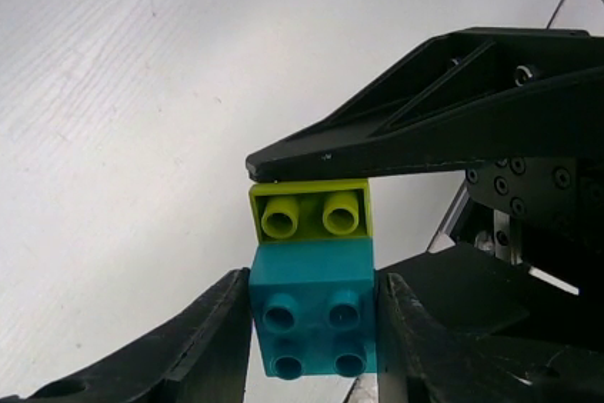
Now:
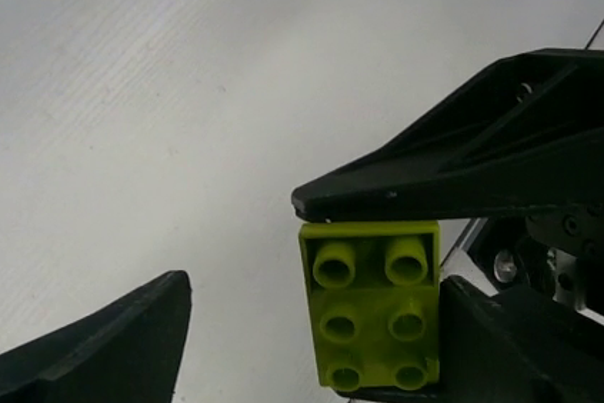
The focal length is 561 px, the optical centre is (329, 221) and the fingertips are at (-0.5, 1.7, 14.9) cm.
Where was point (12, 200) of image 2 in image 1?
[35, 219]
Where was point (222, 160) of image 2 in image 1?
[223, 167]
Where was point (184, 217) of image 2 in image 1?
[194, 223]
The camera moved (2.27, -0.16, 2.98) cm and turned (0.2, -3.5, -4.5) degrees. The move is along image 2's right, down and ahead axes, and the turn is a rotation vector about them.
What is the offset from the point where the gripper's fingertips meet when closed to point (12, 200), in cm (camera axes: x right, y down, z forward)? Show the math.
Match in image 1: (35, 219)
Lens distortion: small
With the camera's turn undone = (35, 219) rotated by (-0.2, 3.5, 4.5) degrees = (78, 200)
Disparity in x = 78 - 12 = 66 px
Pixels from centre = 78 - 329 = -251 px
Depth = (focal length * move right - pixels from centre * move ahead) / disparity = (561 * 2.27 - (-251) * 2.98) / 66 = (1273.47 - (-747.98)) / 66 = 2021.45 / 66 = 30.6 cm
Right of the camera ≈ -17.5 cm
Down from the camera ≈ -1.2 cm
From the fingertips = (right, down, depth) - fingertips = (-17.5, -1.2, 30.6) - (-0.5, 1.7, 14.9) = (-17.0, -2.9, 15.7) cm
Between the fingers? no
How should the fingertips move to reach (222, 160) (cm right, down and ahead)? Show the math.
Match in image 1: (223, 167)
Lens distortion: small
With the camera's turn undone = (223, 167) rotated by (-0.2, 3.5, 4.5) degrees = (263, 163)
Disparity in x = 263 - 222 = 41 px
Pixels from centre = 263 - 329 = -66 px
Depth = (focal length * move right - pixels from centre * move ahead) / disparity = (561 * 2.27 - (-66) * 2.98) / 41 = (1273.47 - (-196.68)) / 41 = 1470.15 / 41 = 35.9 cm
Right of the camera = (x - centre x) * depth / focal length = (222 - 329) * 35.9 / 561 = -6.8 cm
Down from the camera = (y - centre y) * depth / focal length = (160 - 221) * 35.9 / 561 = -3.9 cm
From the fingertips = (right, down, depth) - fingertips = (-6.8, -3.9, 35.9) - (-0.5, 1.7, 14.9) = (-6.3, -5.6, 21.0) cm
Between the fingers? no
